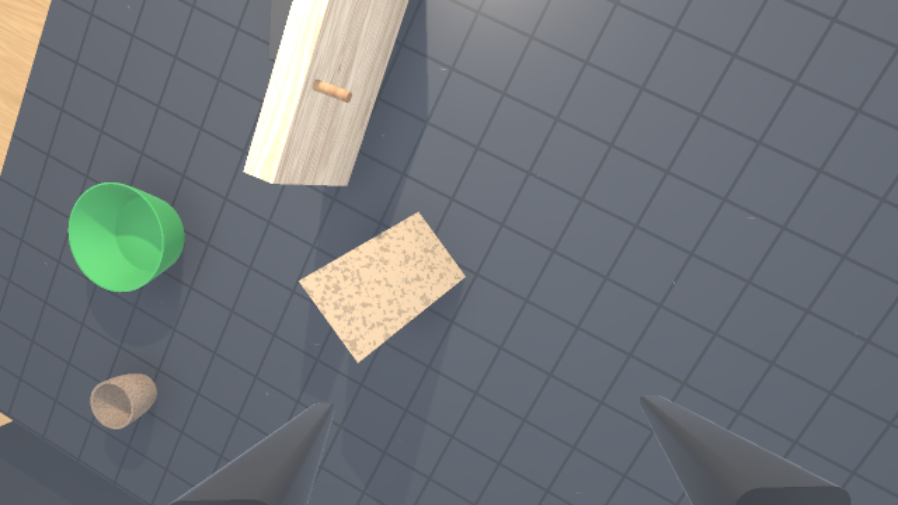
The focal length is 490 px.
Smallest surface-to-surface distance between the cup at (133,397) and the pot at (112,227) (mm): 92
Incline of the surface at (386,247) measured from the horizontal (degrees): 56
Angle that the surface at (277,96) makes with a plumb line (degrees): 90
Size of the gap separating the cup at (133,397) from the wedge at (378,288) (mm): 254
